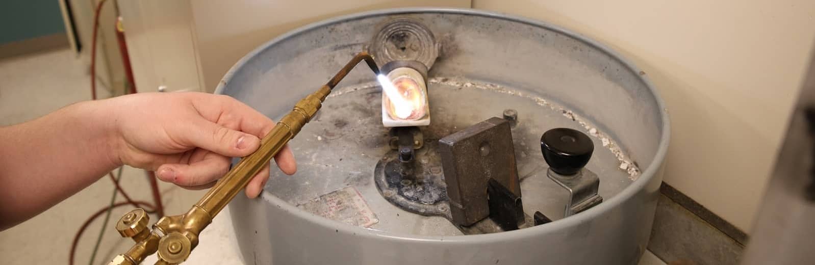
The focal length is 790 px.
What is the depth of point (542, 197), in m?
1.198
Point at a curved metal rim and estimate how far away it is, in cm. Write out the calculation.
Pixel: (495, 236)
Opposite edges: (215, 92), (662, 161)
Size in pixels = √((662 − 215)² + (161 − 92)²) = 452 px
Physical size ≈ 53.0 cm
Depth = focal length × physical size ÷ size in pixels = 790 × 53.0 ÷ 452 = 92.6 cm
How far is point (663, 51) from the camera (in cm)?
126.3
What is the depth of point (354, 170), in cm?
126.3
